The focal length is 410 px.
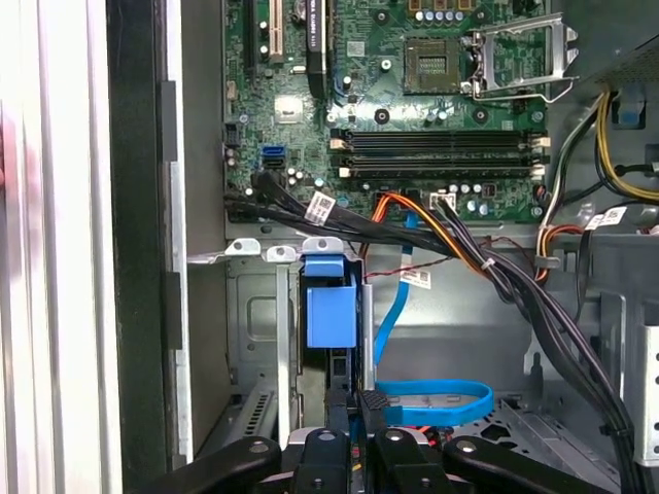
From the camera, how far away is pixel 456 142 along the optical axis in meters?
0.305

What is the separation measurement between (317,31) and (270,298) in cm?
19.5

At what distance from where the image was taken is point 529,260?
1.053ft

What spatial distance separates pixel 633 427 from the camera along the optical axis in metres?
0.181

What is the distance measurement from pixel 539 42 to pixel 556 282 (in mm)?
182

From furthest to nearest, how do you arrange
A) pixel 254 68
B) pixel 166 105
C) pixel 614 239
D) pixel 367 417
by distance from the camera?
pixel 254 68, pixel 614 239, pixel 166 105, pixel 367 417

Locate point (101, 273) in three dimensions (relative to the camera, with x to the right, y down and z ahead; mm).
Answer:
(-188, 18, 338)

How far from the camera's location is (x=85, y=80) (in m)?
0.332

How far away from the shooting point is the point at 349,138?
30.0 cm

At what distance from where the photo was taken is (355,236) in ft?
0.845

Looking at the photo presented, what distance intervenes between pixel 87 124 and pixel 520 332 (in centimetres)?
39.7

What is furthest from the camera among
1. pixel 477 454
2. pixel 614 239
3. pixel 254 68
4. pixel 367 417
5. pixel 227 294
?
pixel 227 294

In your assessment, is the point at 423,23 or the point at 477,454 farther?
the point at 423,23

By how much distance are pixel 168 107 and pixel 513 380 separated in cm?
32.4

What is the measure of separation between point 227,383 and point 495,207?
247mm

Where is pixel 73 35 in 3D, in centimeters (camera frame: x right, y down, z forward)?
(-20.7, -17.7, 33.1)

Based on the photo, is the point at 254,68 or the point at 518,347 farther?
the point at 518,347

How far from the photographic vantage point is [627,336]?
8.90 inches

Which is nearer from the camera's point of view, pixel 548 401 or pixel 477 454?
pixel 477 454

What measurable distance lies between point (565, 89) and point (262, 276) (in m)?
0.266

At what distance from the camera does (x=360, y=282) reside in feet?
0.616

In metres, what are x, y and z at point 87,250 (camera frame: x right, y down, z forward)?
(-0.200, -0.001, 0.338)

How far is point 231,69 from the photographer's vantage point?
0.311 m
